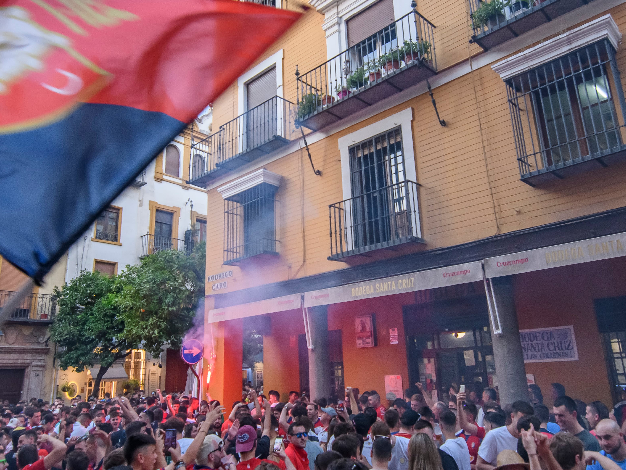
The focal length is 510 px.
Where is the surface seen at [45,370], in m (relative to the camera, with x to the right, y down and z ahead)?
(-11.85, 6.04, 22.88)

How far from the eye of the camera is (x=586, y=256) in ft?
26.6

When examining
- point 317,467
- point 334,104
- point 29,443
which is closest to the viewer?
point 317,467

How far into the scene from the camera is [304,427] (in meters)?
5.50

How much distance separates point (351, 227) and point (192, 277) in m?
9.93

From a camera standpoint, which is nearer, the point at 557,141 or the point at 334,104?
the point at 557,141

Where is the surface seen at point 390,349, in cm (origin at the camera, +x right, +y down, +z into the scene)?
(200, 293, 1299)

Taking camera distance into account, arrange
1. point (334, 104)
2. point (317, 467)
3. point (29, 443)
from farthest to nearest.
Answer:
1. point (334, 104)
2. point (29, 443)
3. point (317, 467)

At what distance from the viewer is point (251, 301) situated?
14.2 m

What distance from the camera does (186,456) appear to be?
14.0 ft

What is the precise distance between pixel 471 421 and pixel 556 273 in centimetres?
510

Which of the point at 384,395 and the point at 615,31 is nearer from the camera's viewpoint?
the point at 615,31

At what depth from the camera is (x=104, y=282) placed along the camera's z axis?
22.9m

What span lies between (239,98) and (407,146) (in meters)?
7.00

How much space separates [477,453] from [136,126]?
16.4ft

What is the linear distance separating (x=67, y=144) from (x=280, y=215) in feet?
37.5

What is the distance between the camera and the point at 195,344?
13.5 metres

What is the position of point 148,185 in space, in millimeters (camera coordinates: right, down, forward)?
(-8640, -2597, 27379)

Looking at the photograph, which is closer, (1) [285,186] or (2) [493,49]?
(2) [493,49]

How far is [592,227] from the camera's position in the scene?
338 inches

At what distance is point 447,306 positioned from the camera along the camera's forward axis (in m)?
12.1

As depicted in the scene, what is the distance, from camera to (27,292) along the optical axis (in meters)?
2.32

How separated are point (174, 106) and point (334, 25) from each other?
1197 cm
